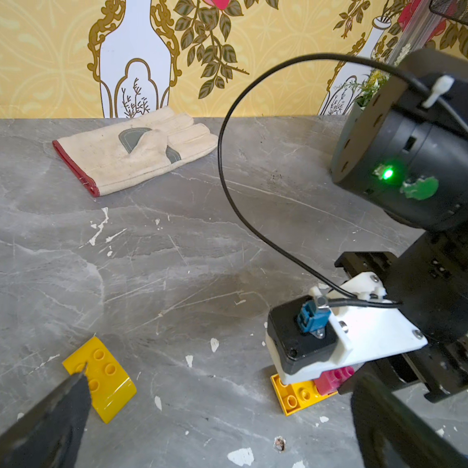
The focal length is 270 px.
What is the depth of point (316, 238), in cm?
41.4
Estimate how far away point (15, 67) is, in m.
0.41
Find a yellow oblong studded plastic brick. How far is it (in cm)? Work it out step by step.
Location: (101, 384)
Edge pixels: (78, 349), (122, 407)
Span in pixels = √((122 - 78)² + (407 - 349)²) = 73 px
Actual span ≈ 6.0 cm
Distance from the camera = focal length × actual span / span in pixels = 270 × 6.0 / 73 = 22.2 cm
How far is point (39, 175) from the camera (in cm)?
37.4
